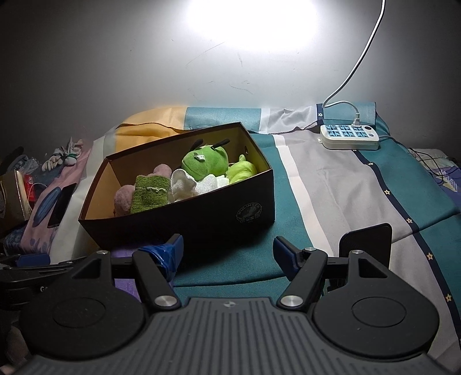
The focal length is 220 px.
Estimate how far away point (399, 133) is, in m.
0.668
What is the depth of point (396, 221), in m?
0.308
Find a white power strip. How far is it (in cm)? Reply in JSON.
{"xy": [335, 137], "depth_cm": 50.3}
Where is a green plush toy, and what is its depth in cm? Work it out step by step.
Position in the image: (242, 170)
Edge pixels: (226, 174), (251, 163)
Size in pixels = sqrt((251 - 226)^2 + (174 - 163)^2) = 27 px
Physical size ≈ 5.1 cm
Distance from the camera = focal length * physical size / size in pixels = 220 * 5.1 / 27 = 41.6 cm
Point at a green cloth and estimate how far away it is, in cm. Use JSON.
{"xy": [151, 189], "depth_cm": 32.6}
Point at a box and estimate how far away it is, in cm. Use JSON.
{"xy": [232, 213], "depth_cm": 32.4}
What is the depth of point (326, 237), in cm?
32.0
